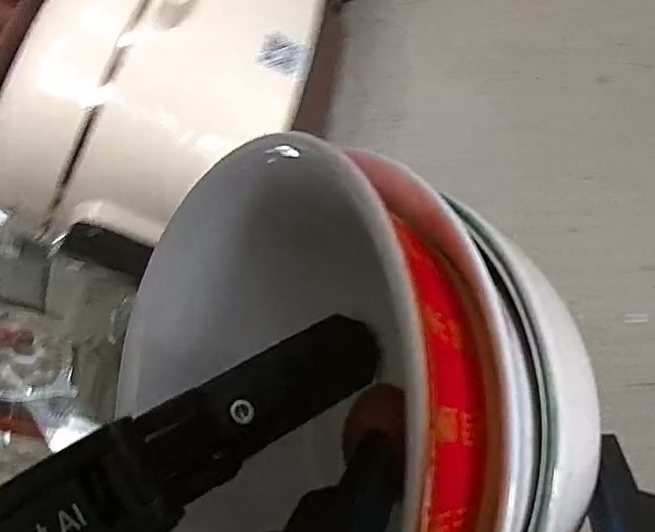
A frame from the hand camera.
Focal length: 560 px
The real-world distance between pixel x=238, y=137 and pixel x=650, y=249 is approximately 23.8 centimetres.
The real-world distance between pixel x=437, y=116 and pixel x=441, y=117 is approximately 0.4 centimetres.
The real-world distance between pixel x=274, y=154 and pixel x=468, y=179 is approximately 17.4 centimetres.
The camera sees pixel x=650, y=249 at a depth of 18.6 centimetres.
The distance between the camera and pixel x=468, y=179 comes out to 27.8 centimetres.
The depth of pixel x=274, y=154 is 12.7 centimetres.
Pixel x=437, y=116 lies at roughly 31.6 centimetres from the camera.
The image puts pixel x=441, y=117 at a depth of 31.2 centimetres.
